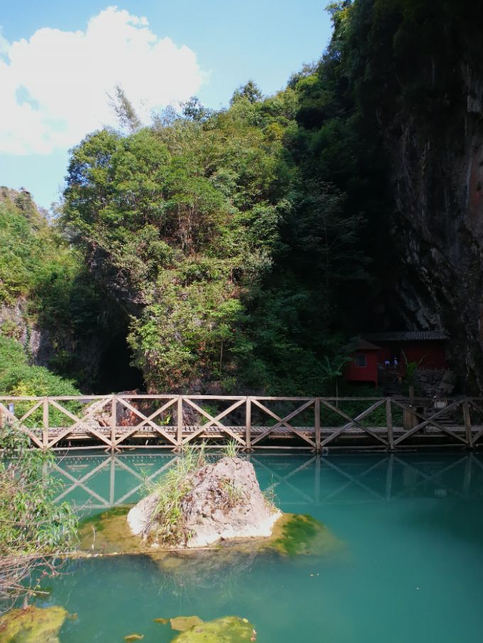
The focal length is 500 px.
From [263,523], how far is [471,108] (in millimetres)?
11853

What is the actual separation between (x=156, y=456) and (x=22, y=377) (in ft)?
18.5

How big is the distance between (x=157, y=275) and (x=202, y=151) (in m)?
5.53

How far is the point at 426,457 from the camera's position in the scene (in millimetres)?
12518

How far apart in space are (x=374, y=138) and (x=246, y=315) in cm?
986

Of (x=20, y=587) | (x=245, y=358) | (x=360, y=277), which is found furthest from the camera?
(x=360, y=277)

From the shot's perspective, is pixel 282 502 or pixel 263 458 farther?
pixel 263 458

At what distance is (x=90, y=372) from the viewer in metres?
19.4

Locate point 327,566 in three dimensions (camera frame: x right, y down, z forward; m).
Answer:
(1.05, 3.04, 6.10)

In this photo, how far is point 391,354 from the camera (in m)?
20.6

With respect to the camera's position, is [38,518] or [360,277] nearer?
[38,518]

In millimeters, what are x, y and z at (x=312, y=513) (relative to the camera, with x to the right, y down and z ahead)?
(1169, 3176, 8171)

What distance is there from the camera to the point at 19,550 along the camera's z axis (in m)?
4.98

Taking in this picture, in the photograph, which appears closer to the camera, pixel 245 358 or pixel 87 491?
pixel 87 491

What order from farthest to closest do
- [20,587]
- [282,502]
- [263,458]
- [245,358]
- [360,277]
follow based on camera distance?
[360,277]
[245,358]
[263,458]
[282,502]
[20,587]

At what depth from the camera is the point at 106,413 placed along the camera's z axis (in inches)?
583

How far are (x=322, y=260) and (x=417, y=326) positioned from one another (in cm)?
588

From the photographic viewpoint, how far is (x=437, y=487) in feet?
32.9

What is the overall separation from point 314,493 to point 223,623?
4945mm

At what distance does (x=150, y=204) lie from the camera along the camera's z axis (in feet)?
52.5

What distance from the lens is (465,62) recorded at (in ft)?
43.7

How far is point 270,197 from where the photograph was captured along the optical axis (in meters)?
18.2

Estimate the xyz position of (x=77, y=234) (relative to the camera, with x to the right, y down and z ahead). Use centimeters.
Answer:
(-588, -309, 1766)
